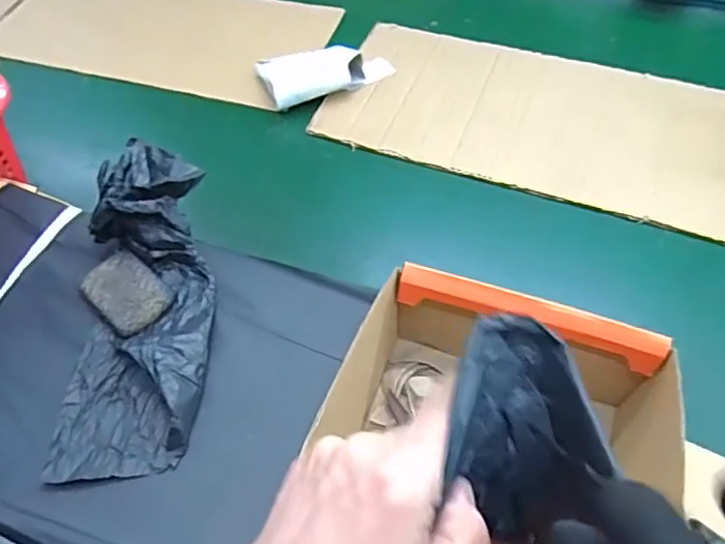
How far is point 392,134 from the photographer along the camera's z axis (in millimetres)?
744

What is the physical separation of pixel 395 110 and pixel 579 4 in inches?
15.06

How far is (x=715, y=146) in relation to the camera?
27.60 inches

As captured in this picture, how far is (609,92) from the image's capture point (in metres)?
0.760

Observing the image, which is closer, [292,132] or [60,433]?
[60,433]

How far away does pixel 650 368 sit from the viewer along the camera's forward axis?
0.415 m

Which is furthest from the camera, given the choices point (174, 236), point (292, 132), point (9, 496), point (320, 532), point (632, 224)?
point (292, 132)

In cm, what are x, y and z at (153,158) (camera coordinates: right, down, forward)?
(-17.6, -9.5, 48.5)

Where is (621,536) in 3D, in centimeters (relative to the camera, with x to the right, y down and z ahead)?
(8.0, 8.2, 18.5)

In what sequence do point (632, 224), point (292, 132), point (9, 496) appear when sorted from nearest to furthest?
1. point (9, 496)
2. point (632, 224)
3. point (292, 132)

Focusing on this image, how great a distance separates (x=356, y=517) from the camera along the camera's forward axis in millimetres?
201

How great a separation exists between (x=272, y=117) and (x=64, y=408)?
0.474 metres

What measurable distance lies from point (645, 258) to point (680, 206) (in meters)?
0.079

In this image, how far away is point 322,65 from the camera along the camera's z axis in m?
0.788

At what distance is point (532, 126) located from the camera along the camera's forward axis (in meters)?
0.742

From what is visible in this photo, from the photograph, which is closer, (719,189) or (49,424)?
(49,424)

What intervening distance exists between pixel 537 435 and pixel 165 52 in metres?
0.906

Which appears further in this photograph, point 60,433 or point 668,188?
point 668,188

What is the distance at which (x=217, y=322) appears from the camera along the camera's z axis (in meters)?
0.448

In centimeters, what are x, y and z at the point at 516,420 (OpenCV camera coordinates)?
(6.5, 6.3, 25.2)

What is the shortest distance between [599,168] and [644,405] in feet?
1.169

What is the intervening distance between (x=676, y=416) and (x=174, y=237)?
1.245ft

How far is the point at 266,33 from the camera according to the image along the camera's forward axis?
0.899 meters
